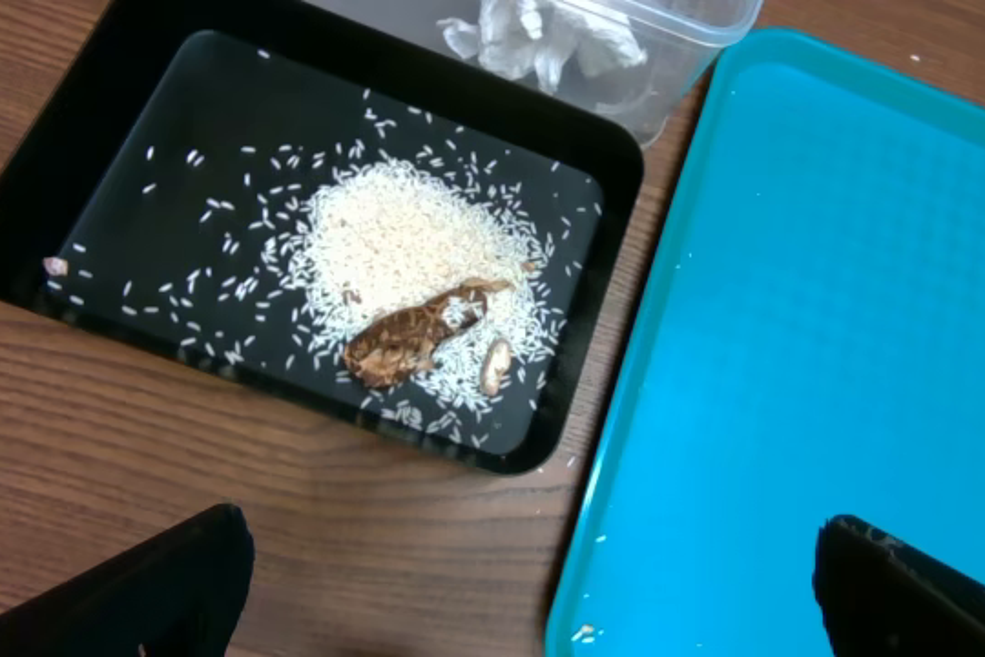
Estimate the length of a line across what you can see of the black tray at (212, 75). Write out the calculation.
Physical size ~ 26.9 cm
Edges: (43, 113), (597, 308)
Apparent size = sqrt((597 - 43)**2 + (308 - 113)**2) = 587 px
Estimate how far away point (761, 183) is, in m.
0.35
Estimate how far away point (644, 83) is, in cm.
30.2
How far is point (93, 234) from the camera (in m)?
0.29
